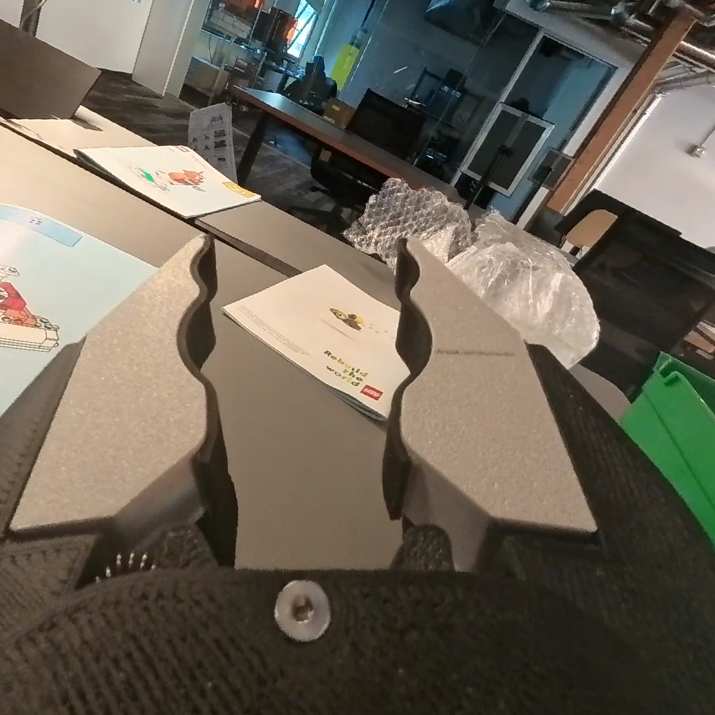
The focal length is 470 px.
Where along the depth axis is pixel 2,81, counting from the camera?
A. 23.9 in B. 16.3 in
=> B.
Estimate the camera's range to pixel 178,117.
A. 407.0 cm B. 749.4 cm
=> A.
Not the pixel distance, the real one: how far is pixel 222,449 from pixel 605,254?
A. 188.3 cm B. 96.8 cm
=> A.
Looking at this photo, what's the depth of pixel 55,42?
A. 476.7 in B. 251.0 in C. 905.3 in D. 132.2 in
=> D.
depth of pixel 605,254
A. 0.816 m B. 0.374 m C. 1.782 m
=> C.
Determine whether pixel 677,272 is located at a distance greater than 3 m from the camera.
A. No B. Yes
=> A.
